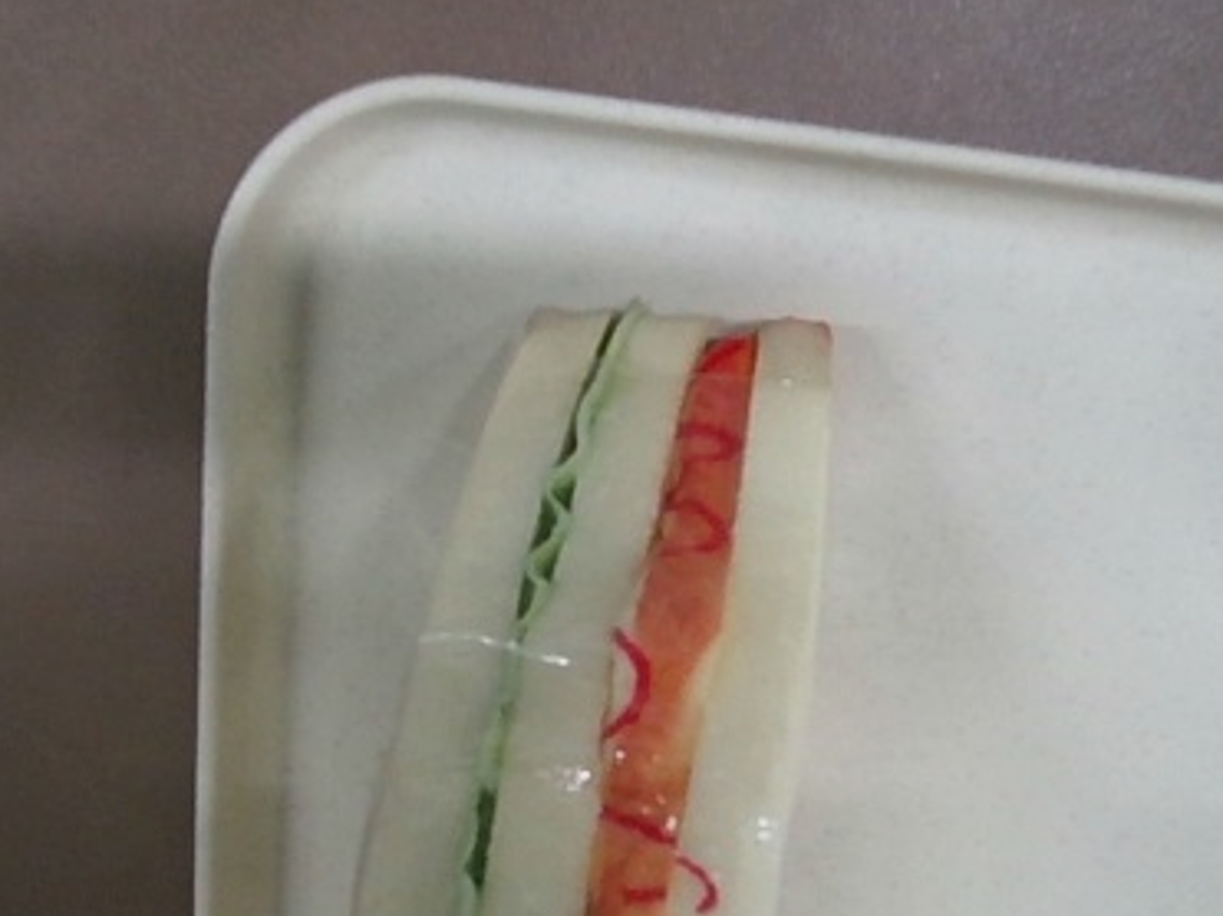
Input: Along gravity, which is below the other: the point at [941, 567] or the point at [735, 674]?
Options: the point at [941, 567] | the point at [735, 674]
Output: the point at [941, 567]
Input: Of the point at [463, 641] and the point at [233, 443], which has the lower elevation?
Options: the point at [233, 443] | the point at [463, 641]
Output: the point at [233, 443]
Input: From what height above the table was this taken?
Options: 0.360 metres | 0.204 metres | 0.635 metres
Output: 0.204 metres
